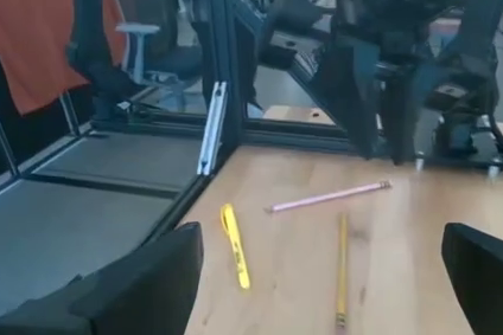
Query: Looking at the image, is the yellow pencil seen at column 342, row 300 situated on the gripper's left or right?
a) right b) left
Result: a
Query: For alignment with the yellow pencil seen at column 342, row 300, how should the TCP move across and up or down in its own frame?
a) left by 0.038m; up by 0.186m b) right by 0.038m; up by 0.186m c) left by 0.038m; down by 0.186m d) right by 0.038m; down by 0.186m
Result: d
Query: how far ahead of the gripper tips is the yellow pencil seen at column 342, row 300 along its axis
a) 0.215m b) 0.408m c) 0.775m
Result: a
